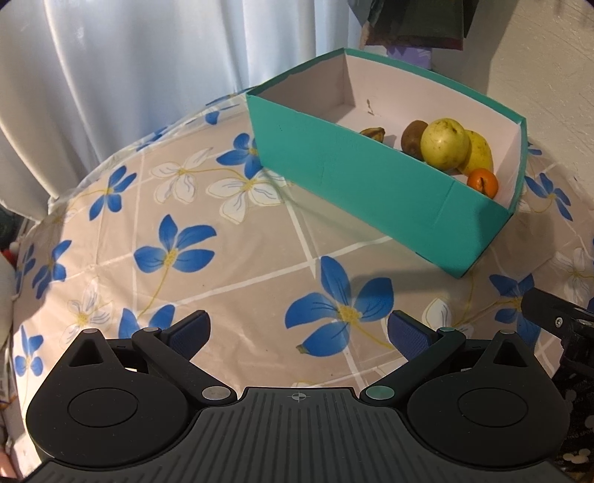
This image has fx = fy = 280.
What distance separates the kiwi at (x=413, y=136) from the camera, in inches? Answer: 12.4
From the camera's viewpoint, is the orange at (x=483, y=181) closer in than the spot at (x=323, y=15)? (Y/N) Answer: Y
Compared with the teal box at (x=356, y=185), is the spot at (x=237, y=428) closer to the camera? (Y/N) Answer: Y
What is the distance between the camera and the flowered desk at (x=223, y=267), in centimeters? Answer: 28.2
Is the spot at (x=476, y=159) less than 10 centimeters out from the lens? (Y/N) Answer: N
